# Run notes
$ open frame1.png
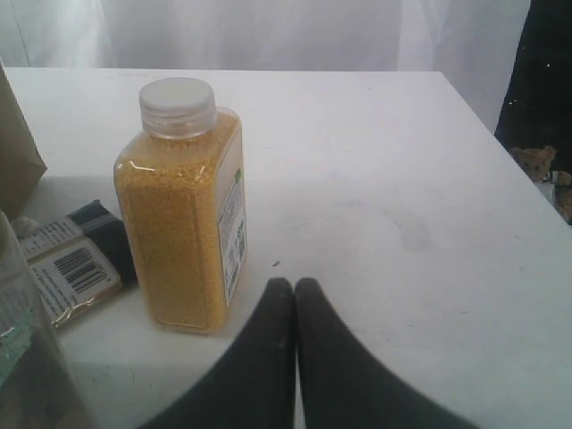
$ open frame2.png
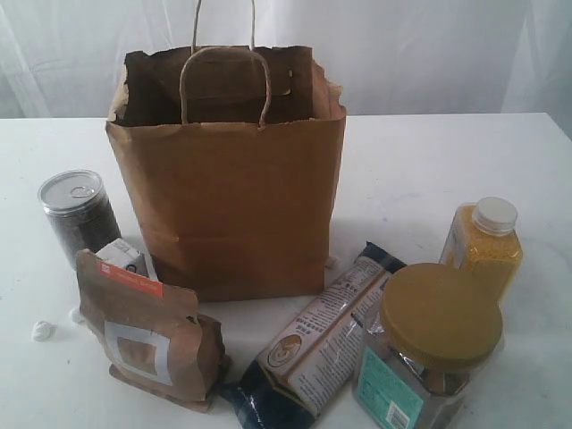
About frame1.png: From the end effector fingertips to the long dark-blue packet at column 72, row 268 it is 25.6 centimetres.
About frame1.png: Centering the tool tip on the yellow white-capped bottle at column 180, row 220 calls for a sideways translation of 5.8 centimetres to the left.
